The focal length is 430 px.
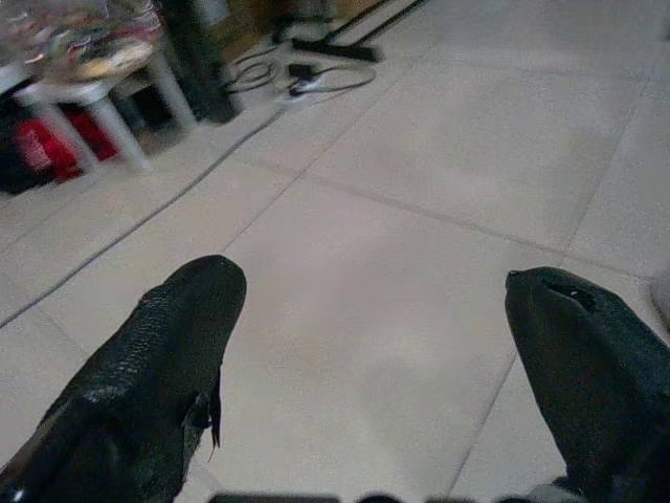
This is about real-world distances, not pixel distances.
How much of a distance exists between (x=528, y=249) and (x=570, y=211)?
0.391 feet

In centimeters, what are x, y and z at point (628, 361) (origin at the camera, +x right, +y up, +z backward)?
(4.4, -1.7, -6.4)

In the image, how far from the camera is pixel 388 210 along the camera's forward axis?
0.844 metres

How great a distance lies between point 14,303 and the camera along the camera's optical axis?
89.8 cm

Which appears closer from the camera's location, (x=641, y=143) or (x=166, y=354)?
(x=166, y=354)

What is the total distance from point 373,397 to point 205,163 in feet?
2.437

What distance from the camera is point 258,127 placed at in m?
1.146

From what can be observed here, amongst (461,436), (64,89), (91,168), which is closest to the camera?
(461,436)

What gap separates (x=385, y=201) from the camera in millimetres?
860

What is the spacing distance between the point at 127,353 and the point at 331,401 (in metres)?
0.596

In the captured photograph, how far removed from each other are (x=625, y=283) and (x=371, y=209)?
1.466ft

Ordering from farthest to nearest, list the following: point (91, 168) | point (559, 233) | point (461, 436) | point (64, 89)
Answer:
1. point (91, 168)
2. point (64, 89)
3. point (559, 233)
4. point (461, 436)

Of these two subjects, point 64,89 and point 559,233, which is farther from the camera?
point 64,89

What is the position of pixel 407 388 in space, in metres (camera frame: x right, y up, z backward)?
(0.099, -0.197, -0.613)

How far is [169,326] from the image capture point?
2.69 inches

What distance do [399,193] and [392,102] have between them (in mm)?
339

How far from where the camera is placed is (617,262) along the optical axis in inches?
26.41

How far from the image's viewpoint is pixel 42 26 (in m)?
0.875

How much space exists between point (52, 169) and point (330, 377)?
0.978 meters

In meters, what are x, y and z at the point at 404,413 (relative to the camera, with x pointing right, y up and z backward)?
(0.091, -0.225, -0.591)

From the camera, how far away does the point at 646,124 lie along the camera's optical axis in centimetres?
85.0

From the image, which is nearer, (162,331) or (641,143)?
(162,331)

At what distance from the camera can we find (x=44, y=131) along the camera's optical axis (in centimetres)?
109.3
